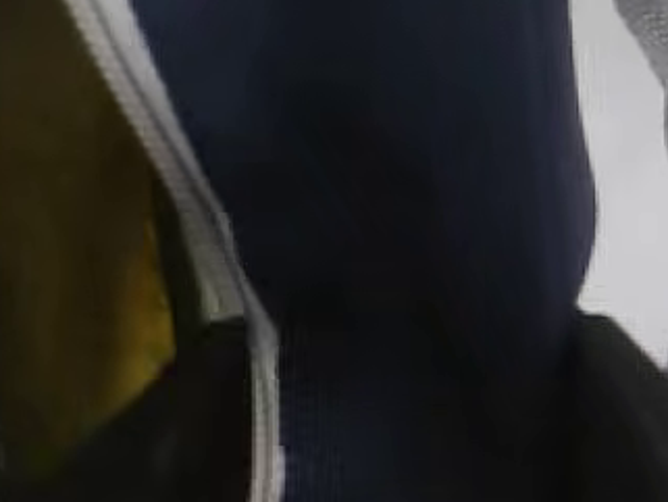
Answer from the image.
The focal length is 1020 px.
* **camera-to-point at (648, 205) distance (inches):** 12.6
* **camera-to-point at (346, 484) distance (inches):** 4.8
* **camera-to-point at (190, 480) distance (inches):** 3.6
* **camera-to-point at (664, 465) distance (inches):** 3.3
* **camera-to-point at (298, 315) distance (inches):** 4.7
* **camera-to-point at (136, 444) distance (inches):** 3.6
